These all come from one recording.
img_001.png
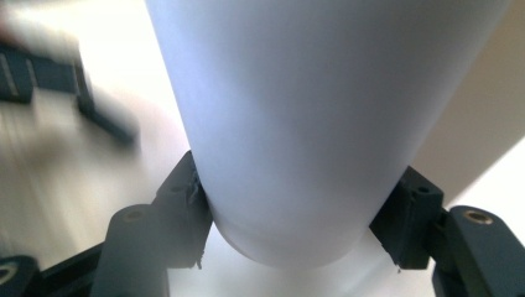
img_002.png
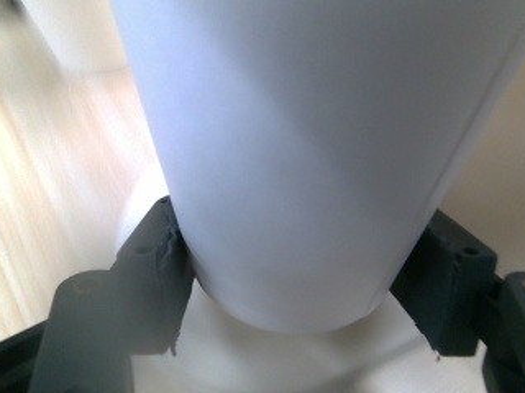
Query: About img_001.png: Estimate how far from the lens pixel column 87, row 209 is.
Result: roughly 16cm
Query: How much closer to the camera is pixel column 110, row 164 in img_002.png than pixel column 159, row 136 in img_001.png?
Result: 4cm
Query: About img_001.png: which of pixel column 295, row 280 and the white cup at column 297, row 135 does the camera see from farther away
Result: pixel column 295, row 280
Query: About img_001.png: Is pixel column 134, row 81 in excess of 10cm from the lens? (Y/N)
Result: Y
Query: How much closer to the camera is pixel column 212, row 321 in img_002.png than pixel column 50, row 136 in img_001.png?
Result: 9cm
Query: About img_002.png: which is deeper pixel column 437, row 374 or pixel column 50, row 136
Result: pixel column 50, row 136
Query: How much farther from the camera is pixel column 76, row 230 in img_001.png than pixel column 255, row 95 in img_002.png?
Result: 11cm
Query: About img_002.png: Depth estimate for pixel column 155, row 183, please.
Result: roughly 15cm
